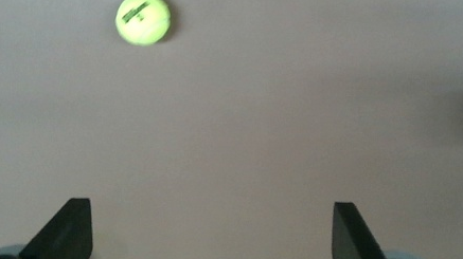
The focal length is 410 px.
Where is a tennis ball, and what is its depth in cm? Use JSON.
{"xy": [142, 20], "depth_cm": 53.0}
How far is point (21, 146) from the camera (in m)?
0.643
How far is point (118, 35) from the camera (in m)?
0.596
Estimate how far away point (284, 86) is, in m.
0.594
